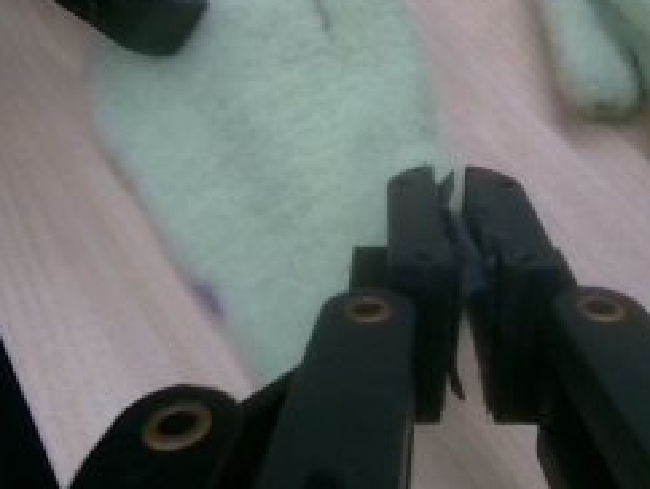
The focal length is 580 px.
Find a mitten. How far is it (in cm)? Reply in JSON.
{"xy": [269, 122], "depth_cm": 13.6}
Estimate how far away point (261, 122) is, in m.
0.136
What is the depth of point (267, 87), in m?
0.139
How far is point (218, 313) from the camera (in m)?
0.135
